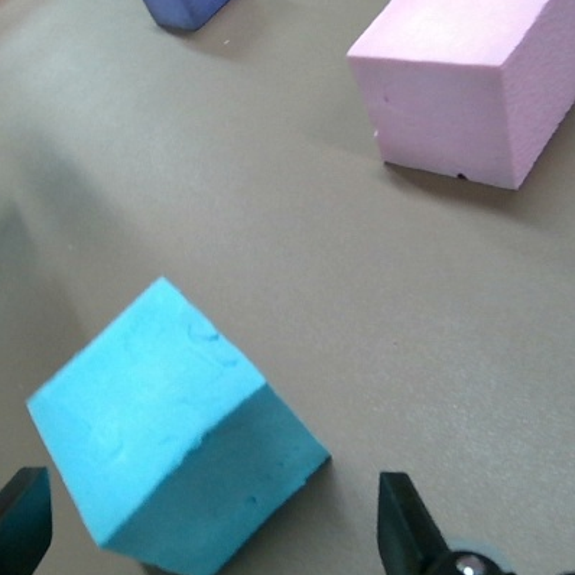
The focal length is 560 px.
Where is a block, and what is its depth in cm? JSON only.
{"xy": [174, 444], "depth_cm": 14.9}
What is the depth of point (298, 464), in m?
0.18
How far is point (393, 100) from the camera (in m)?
0.23
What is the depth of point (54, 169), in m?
0.39
